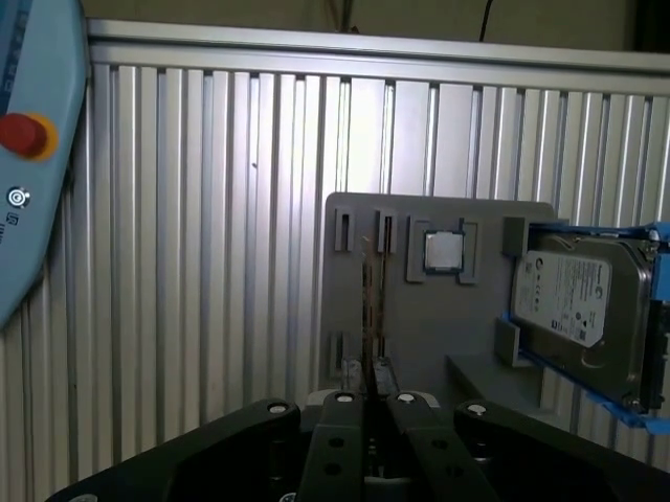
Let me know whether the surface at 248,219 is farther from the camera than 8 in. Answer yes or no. yes
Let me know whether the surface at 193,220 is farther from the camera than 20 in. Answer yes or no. no
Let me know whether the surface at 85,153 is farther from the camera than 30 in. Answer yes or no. no
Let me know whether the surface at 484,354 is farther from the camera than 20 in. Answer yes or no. no
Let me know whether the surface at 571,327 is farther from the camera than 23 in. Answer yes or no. no
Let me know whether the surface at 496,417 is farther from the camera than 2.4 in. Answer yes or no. yes
